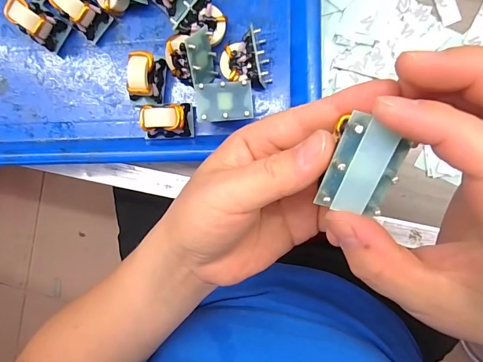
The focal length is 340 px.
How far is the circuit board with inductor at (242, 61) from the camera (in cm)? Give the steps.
Endpoints: (252, 25), (253, 88)
True span ≈ 4.6 cm
Apparent span = √((253 - 252)² + (88 - 25)²) = 63 px
Depth = focal length · true span / apparent span = 340 · 4.6 / 63 = 24.8 cm
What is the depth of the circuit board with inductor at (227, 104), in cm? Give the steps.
Endpoints: (195, 101), (252, 101)
True span ≈ 4.1 cm
Apparent span = 252 - 195 = 57 px
Depth = focal length · true span / apparent span = 340 · 4.1 / 57 = 24.5 cm
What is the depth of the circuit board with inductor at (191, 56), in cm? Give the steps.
Endpoints: (177, 34), (193, 86)
True span ≈ 3.9 cm
Apparent span = √((193 - 177)² + (86 - 34)²) = 54 px
Depth = focal length · true span / apparent span = 340 · 3.9 / 54 = 24.6 cm
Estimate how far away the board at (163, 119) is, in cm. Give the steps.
Endpoints: (139, 122), (194, 120)
True span ≈ 4.1 cm
Apparent span = √((194 - 139)² + (122 - 120)²) = 55 px
Depth = focal length · true span / apparent span = 340 · 4.1 / 55 = 25.3 cm
